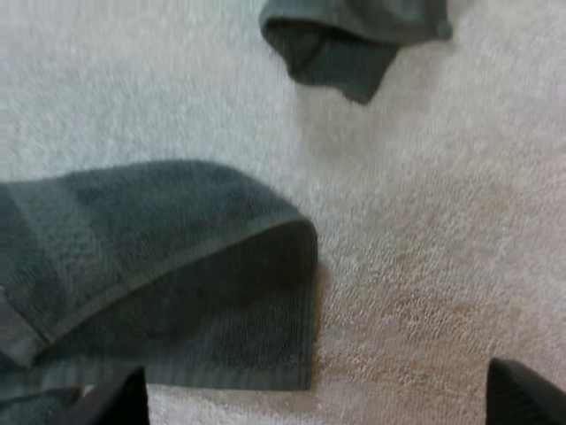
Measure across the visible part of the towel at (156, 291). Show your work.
Actual size ≈ 13.5 cm
Endpoints: (152, 163), (160, 382)
Size in pixels = √((160 − 152)² + (382 − 163)²) = 219 px
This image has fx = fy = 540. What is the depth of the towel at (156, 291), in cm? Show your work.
Distance from the camera = focal length × actual size / size in pixels = 540 × 13.5 / 219 = 33.3 cm
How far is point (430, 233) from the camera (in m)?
0.344
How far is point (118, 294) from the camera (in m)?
0.322
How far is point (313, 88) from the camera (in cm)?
36.1
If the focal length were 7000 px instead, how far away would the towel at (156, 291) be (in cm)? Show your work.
Distance from the camera = focal length × actual size / size in pixels = 7000 × 13.5 / 219 = 431.5 cm
